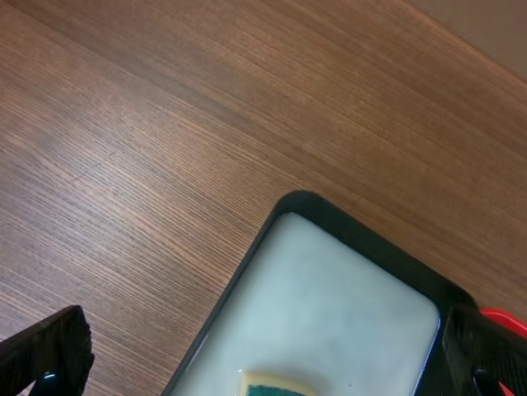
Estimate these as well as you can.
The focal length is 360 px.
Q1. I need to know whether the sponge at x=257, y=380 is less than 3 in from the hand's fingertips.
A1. No.

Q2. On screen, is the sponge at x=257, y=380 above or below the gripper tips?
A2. Below.

